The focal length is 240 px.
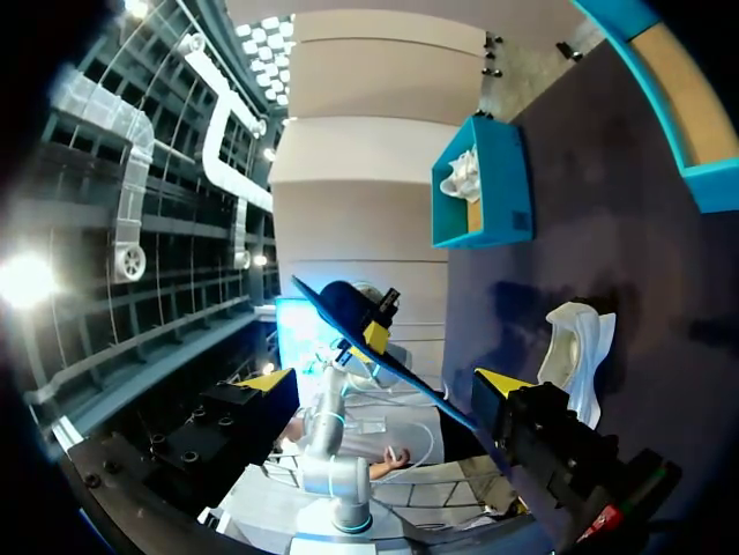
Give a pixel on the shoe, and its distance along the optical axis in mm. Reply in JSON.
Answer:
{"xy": [577, 348], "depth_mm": 256}

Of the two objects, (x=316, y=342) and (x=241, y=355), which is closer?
(x=316, y=342)

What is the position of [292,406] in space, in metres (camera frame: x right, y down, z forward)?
(-0.046, 0.061, 0.104)

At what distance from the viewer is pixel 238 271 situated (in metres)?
5.945

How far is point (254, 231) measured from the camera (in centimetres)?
609.5

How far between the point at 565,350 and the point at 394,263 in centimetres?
186.1

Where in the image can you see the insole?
(386, 359)

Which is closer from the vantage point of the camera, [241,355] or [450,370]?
[450,370]

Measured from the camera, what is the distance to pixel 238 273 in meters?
5.940

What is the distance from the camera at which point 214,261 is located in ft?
16.290

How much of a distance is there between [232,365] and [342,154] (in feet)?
19.987

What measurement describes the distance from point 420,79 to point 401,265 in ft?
5.776

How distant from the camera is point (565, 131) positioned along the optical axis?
1.026 feet

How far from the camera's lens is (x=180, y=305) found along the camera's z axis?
3.923 metres

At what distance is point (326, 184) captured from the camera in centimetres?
165.8

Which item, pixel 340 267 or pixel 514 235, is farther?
pixel 340 267

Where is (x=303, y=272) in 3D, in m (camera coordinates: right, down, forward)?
(-0.728, -0.108, 2.061)

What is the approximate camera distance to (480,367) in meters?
0.725

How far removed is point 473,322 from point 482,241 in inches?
12.92
